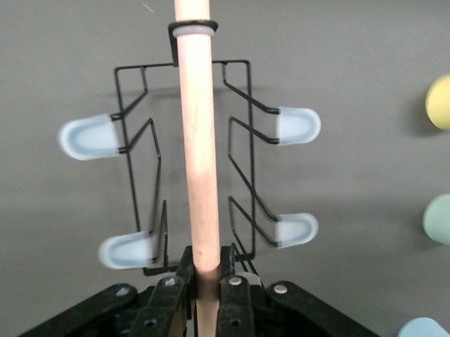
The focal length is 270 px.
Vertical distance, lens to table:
34.9 cm.
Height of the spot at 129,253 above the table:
20.7 cm.
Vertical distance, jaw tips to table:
19.5 cm.
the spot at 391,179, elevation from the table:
0.0 cm.
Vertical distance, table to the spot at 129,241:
20.4 cm.
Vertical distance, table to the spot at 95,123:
21.5 cm.
